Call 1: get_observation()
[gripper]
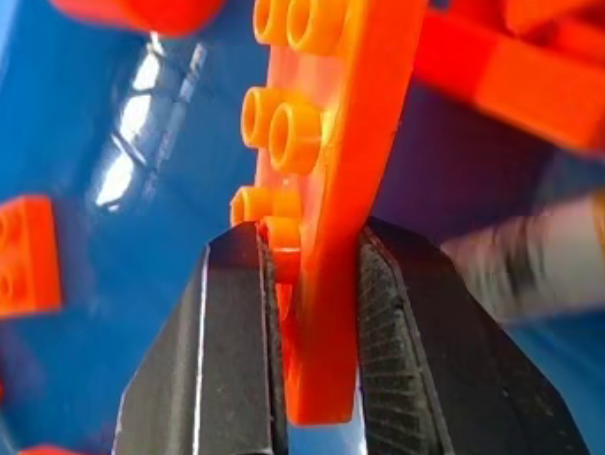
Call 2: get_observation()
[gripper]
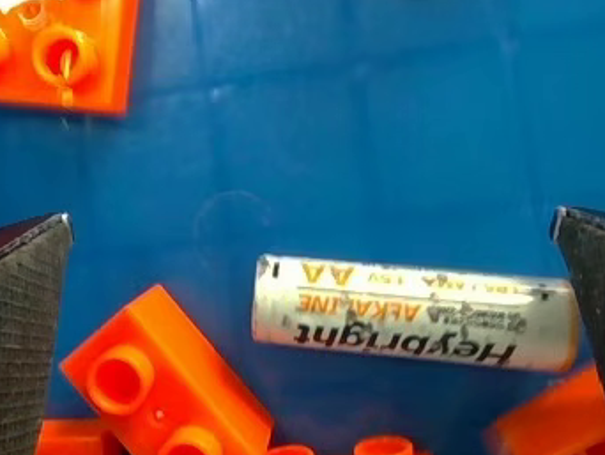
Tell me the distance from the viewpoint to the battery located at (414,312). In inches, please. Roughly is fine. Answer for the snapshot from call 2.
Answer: Roughly 4 inches.
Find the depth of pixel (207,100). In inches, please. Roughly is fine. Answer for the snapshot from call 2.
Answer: I'd say 5 inches.
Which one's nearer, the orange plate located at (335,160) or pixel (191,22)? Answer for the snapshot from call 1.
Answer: It's the orange plate located at (335,160).
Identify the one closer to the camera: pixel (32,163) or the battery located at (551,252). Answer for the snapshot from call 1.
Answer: The battery located at (551,252), it seems.
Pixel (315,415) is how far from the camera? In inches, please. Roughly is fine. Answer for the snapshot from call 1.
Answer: Close to 4 inches.
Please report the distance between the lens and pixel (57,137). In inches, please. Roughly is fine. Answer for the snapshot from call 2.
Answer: 5 inches from the camera.
